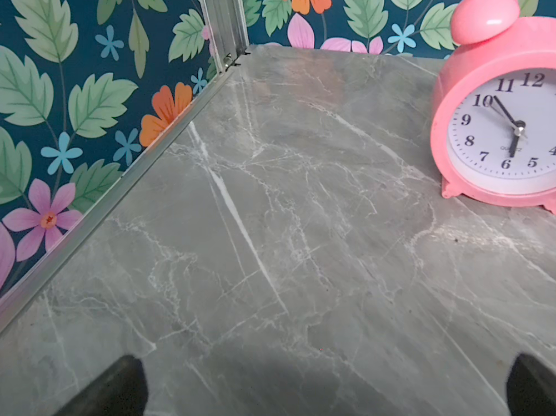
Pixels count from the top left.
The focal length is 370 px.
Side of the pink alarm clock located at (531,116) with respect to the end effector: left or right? Right
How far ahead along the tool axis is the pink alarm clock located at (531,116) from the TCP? 0.145 meters
